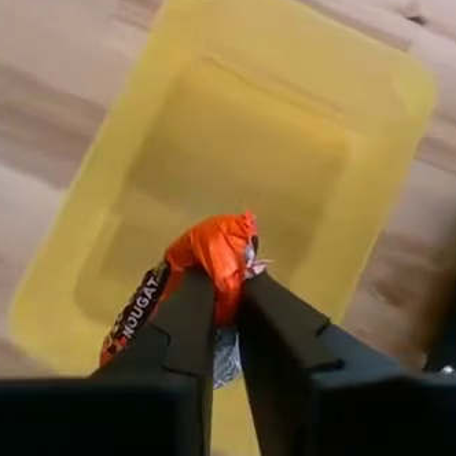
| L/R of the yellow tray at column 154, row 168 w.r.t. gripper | left |
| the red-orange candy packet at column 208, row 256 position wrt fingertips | left 0.6cm, up 1.0cm, back 0.4cm |
